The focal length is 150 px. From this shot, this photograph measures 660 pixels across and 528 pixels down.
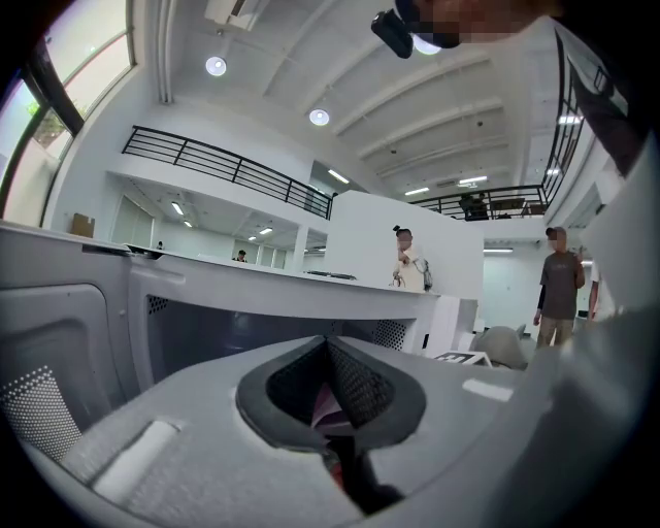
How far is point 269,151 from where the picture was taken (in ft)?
12.181

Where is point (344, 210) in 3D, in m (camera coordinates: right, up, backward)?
(0.459, 1.465, -4.248)

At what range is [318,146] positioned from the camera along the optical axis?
14.857 ft

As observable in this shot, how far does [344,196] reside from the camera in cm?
437.3

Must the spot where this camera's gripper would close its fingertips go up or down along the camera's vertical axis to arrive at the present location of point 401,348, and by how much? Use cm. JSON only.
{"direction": "down", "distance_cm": 6.5}

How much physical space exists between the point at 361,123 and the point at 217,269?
6118mm

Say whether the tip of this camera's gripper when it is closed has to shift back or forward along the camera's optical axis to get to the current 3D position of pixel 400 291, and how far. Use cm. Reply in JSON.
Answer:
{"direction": "forward", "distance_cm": 5.7}

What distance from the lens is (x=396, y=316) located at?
0.557 ft

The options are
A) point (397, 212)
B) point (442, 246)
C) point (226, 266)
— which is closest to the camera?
point (226, 266)

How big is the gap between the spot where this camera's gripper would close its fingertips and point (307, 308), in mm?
34

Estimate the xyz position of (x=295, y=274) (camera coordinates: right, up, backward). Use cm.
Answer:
(-2.6, -0.9, -11.8)

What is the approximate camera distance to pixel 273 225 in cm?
455.8

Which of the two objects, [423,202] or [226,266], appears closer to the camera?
[226,266]

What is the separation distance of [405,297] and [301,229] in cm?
445.8

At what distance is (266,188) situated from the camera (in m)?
3.739

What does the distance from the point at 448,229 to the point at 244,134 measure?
17.520ft

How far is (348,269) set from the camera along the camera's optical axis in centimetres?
380.5

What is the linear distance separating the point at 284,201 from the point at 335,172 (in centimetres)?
245.2

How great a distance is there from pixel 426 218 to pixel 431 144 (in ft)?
12.965

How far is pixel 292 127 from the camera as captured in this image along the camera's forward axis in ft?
12.935

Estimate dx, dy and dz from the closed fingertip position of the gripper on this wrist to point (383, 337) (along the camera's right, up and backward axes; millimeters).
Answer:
(77, -63, -112)

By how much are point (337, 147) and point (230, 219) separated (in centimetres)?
447.2

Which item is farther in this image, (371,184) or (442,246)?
(371,184)

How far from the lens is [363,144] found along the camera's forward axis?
16.098 ft

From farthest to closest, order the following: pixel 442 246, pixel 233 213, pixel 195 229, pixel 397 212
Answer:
pixel 195 229 → pixel 233 213 → pixel 397 212 → pixel 442 246

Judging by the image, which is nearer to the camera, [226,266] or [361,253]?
[226,266]

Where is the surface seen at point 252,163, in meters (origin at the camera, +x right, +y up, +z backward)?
(-1.990, 2.594, -3.425)
